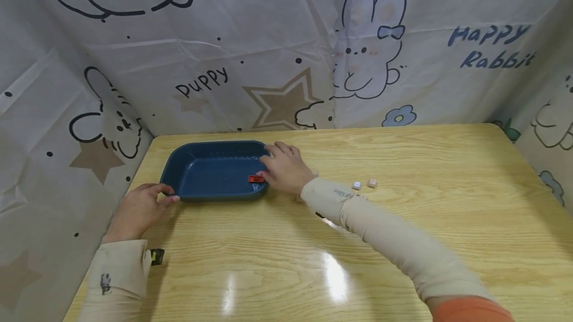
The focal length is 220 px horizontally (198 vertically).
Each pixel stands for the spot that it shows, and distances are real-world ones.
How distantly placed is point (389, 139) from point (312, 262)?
1.350 ft

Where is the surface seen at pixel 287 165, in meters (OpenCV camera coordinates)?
(-0.008, 0.008, 0.408)

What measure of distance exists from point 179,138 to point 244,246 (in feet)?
1.27

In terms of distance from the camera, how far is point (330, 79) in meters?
0.52

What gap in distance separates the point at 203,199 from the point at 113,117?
31.5cm

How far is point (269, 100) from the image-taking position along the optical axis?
1.851 ft

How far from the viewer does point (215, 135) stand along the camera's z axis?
0.64 m

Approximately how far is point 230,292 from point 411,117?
25.27 inches

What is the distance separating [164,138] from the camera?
2.139ft

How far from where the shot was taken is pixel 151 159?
622 mm

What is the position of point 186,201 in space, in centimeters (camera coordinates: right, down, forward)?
(-25.1, 10.5, 52.9)

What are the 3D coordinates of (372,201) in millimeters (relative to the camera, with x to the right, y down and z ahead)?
(186, 102, 510)

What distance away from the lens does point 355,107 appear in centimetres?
59.6

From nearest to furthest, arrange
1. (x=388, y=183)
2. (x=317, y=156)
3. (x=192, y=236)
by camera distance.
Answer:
1. (x=192, y=236)
2. (x=388, y=183)
3. (x=317, y=156)

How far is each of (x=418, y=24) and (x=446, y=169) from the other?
36.9 cm

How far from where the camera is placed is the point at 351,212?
1.074 ft

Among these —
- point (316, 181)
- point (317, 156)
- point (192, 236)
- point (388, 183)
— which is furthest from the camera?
point (317, 156)

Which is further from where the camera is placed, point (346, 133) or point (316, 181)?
point (346, 133)

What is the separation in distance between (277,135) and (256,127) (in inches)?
2.56

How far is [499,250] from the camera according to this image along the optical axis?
1.442 feet

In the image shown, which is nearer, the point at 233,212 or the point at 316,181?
the point at 316,181

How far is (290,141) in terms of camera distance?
0.64 m

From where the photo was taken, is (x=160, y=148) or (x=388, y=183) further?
(x=160, y=148)
